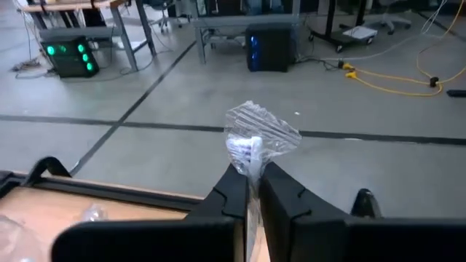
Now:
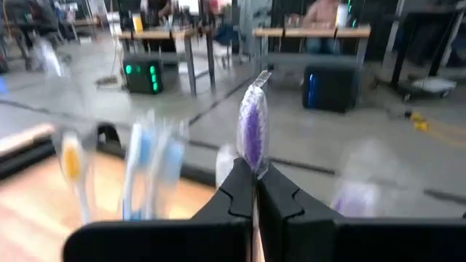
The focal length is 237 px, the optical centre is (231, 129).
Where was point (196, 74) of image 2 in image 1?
[134, 47]
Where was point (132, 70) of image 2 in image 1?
[56, 52]
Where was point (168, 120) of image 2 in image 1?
[114, 103]
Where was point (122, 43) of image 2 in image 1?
[33, 17]
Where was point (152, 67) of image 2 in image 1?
[80, 45]
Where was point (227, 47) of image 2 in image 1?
[162, 11]
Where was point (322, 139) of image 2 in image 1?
[269, 100]
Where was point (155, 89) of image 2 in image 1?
[90, 70]
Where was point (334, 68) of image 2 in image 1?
[273, 28]
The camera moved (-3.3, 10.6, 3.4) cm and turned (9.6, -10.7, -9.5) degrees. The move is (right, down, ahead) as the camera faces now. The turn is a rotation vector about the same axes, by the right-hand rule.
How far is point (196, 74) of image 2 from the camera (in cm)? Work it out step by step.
In image 1: (134, 47)
Lens distortion: small
Corrected for the turn = (134, 47) rotated by (-9.6, 10.7, 9.5) degrees = (196, 82)
Disparity in y = 82 − 74 = 8 px, too small to triangulate
Depth by eye ≈ 348.2 cm
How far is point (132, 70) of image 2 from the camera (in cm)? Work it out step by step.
In image 1: (56, 52)
Lens distortion: small
Corrected for the turn = (56, 52) rotated by (-9.6, 10.7, 9.5) degrees = (132, 79)
Disparity in y = 79 − 70 = 9 px, too small to triangulate
Depth by eye ≈ 333.7 cm
